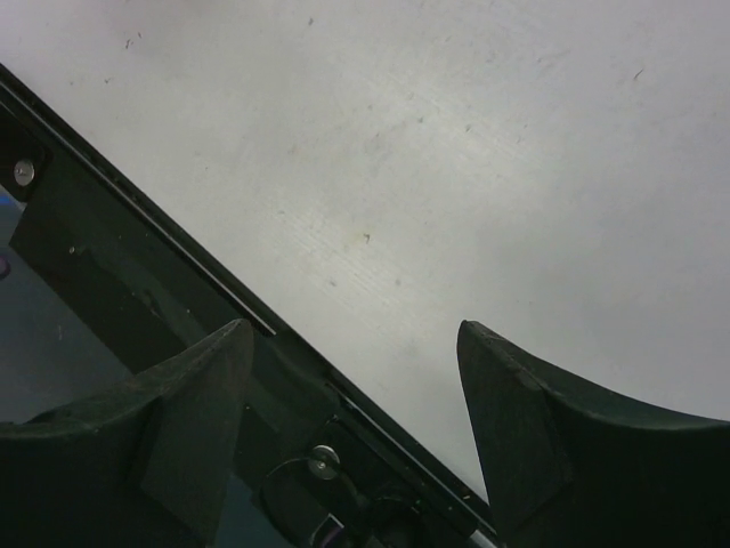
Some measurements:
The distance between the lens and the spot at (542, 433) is 8 cm.
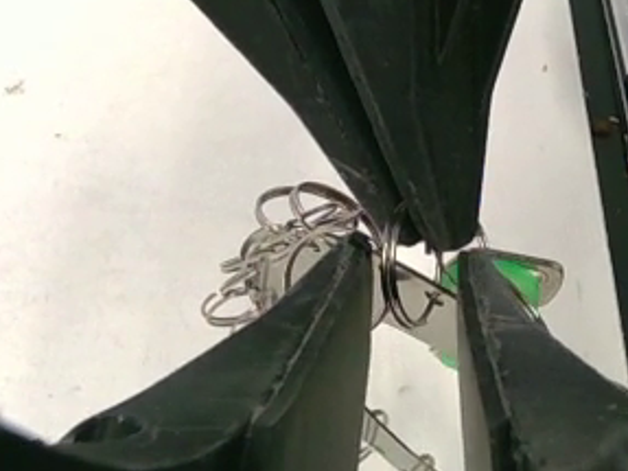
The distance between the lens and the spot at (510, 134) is 42 cm.
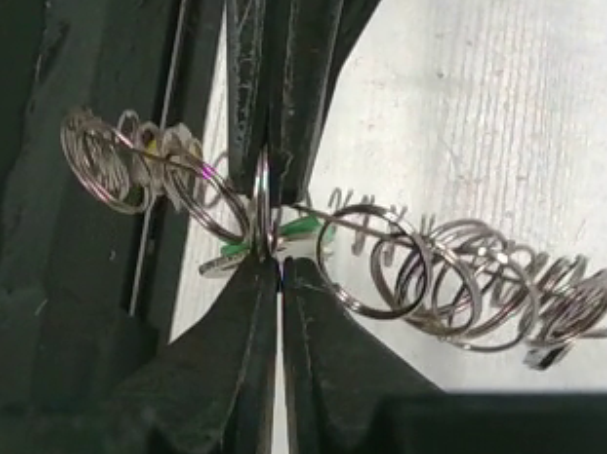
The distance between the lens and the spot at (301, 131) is 12 cm.
